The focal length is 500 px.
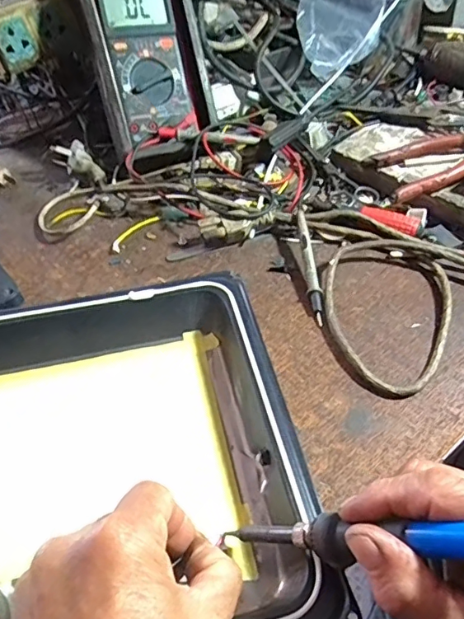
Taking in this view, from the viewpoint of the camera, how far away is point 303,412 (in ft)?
1.12

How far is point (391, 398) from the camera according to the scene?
13.51 inches

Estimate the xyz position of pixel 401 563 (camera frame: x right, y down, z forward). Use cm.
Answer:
(6.5, 9.7, 18.2)

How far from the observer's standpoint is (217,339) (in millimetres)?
385

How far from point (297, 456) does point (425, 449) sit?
95 mm

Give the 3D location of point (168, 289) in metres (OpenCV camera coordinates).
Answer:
(-0.047, -0.014, 0.387)

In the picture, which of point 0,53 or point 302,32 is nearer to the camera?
point 0,53

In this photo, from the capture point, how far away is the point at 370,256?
451 mm

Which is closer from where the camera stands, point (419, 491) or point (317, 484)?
point (419, 491)

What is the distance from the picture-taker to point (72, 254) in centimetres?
47.7

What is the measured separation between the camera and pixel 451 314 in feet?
1.26

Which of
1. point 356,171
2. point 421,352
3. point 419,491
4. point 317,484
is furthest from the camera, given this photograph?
point 356,171

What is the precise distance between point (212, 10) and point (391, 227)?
0.38 metres

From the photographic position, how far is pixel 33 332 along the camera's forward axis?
0.38 meters

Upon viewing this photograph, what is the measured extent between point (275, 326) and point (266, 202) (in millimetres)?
159

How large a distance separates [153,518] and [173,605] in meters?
0.04

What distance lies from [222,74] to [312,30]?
0.428 ft

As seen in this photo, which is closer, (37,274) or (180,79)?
(37,274)

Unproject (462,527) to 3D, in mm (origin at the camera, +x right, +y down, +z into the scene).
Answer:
(88, 83, 181)

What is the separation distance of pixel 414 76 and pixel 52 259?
1.479ft

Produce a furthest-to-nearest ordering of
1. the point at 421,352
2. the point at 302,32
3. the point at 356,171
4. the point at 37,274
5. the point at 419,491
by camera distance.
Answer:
the point at 302,32, the point at 356,171, the point at 37,274, the point at 421,352, the point at 419,491

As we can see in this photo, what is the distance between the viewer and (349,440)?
32.5 cm

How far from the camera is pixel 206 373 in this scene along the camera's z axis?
366 mm
